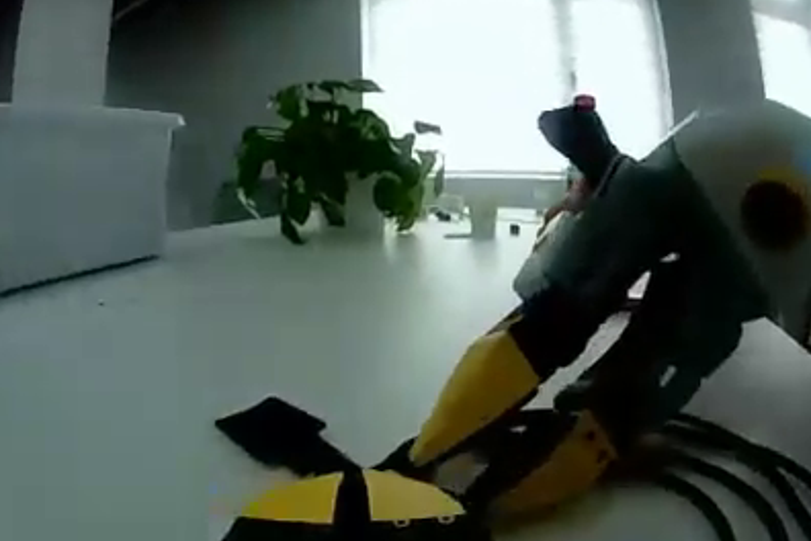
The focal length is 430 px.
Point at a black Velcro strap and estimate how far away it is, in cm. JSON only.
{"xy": [277, 433], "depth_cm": 17.6}
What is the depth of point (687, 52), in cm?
160.4
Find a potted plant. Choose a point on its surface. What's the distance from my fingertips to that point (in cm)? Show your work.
Where the fingertips would meet: pixel (346, 430), depth: about 12.4 cm
Potted plant: pixel (330, 156), depth: about 81.4 cm
Ahead = object depth - fingertip depth = 81.4 - 12.4 = 69.0 cm
Right of the fingertips: about -4.4 cm
Down from the fingertips: about -25.6 cm
Total distance = sqrt(ahead^2 + right^2 + down^2) = sqrt(69.0^2 + (-4.4)^2 + (-25.6)^2) = 73.7 cm
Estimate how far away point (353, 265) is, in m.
0.575
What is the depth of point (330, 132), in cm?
80.5
